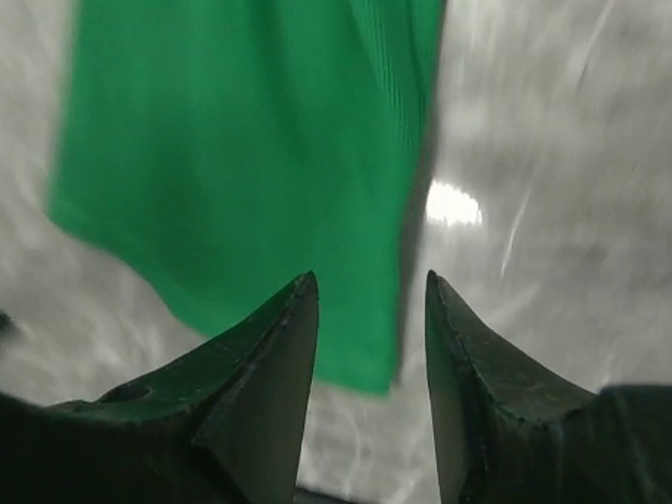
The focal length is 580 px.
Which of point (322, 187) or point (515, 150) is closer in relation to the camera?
point (515, 150)

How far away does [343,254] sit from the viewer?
236mm

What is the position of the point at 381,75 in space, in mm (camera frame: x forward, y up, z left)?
(197, 61, -16)

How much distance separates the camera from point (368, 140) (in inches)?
8.38

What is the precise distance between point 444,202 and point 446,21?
0.064 m

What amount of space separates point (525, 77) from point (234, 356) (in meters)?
0.140

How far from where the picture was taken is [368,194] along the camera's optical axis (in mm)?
222

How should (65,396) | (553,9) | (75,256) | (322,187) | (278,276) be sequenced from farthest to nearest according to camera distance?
(65,396), (75,256), (278,276), (322,187), (553,9)

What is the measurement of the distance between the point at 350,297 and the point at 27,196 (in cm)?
19.3

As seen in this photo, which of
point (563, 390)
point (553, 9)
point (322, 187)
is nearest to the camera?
point (563, 390)

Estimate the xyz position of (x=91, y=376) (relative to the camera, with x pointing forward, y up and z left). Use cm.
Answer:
(34.2, -7.0, 13.6)

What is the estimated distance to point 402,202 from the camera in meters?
0.215

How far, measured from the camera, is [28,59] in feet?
0.945

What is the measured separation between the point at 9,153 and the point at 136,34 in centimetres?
11.5

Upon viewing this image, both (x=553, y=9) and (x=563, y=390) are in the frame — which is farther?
(x=553, y=9)

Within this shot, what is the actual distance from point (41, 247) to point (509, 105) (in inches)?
10.30

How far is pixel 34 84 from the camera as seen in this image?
291 mm

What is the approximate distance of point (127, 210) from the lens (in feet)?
0.933

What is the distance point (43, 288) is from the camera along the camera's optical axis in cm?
33.7

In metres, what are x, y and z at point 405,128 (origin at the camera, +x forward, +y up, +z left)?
(0.202, 0.044, -0.025)

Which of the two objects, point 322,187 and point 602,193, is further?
point 322,187

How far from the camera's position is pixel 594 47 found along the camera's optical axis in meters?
0.171

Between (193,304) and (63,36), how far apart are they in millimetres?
138
